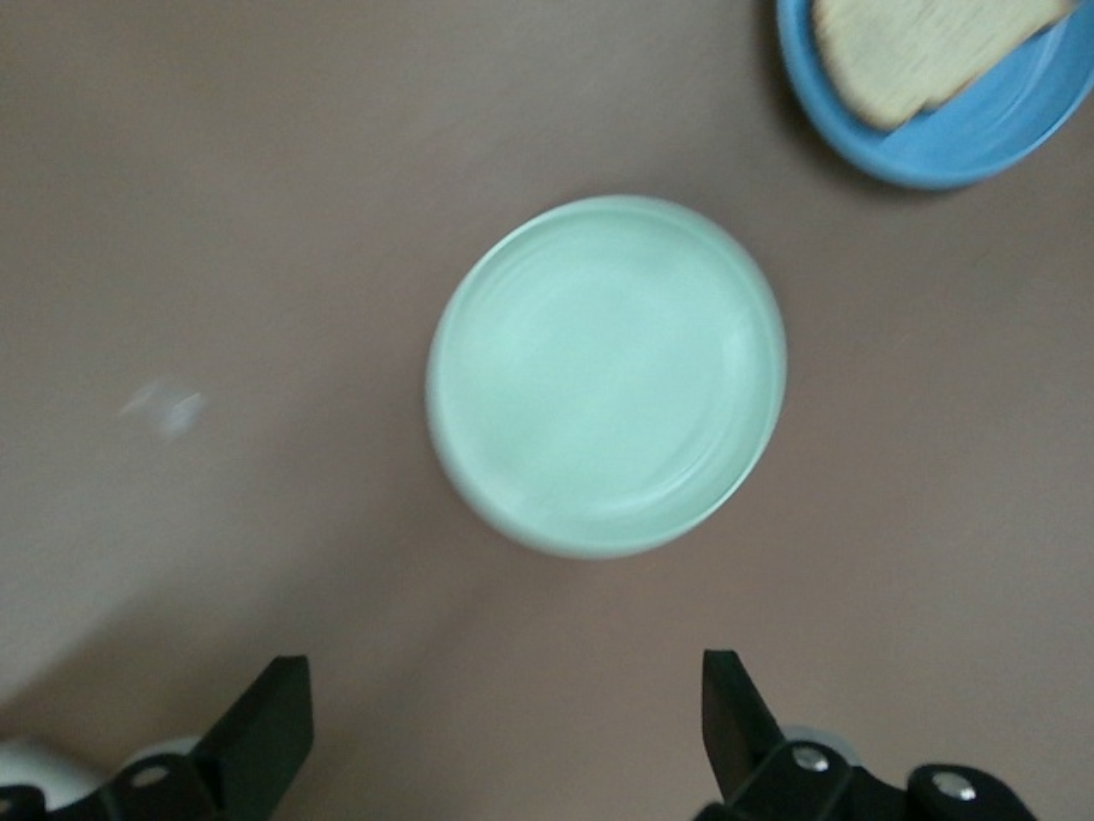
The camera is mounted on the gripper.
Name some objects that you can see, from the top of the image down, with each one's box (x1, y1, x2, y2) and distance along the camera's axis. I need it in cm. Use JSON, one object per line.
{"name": "blue plate", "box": [778, 0, 1094, 188], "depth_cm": 37.8}
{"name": "bread slice", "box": [812, 0, 1073, 130], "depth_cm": 35.6}
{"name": "mint green plate", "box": [427, 197, 785, 558], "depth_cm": 38.9}

